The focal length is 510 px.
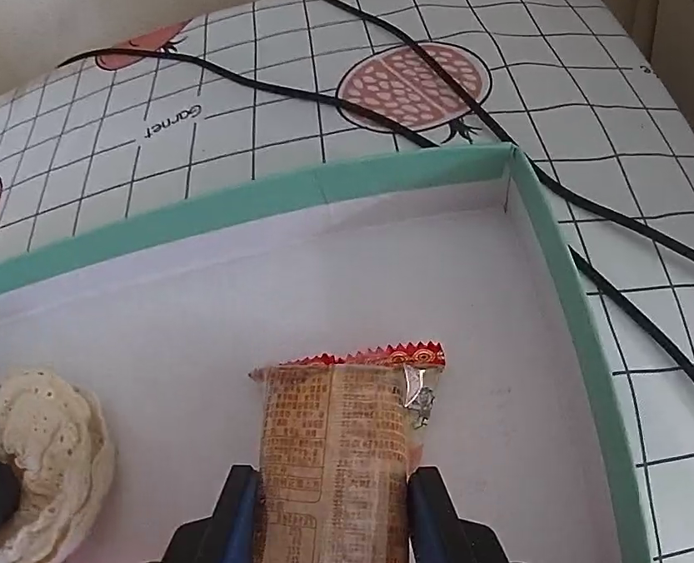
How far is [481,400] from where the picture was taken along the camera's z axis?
142mm

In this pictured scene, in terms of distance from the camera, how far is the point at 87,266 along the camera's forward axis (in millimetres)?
173

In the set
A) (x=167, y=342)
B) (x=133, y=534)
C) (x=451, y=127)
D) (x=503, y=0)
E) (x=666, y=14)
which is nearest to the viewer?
(x=133, y=534)

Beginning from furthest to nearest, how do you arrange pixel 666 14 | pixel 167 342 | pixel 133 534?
pixel 666 14
pixel 167 342
pixel 133 534

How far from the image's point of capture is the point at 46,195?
0.740ft

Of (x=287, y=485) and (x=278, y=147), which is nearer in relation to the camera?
(x=287, y=485)

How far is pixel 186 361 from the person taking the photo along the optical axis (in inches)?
6.40

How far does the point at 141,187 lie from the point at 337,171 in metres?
0.103

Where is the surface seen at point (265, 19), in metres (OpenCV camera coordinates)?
(-0.044, -0.149, 0.260)

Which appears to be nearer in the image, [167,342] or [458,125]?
[167,342]

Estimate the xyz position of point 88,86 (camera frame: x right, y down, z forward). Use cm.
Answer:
(-15.3, -12.3, 26.6)

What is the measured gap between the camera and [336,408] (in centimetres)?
11.9

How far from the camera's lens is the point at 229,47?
254mm

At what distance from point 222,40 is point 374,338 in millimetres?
199

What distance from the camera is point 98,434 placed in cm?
12.8

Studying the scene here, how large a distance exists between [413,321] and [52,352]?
13.6 centimetres

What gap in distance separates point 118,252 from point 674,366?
0.193 metres

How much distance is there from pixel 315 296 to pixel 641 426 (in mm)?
111

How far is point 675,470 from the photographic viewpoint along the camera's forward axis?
0.124 metres

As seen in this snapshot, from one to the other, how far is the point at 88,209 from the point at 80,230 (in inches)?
0.45

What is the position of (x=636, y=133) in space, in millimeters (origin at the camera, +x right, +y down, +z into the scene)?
(121, -65, 185)

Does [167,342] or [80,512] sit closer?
[80,512]

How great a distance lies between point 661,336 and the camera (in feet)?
0.464
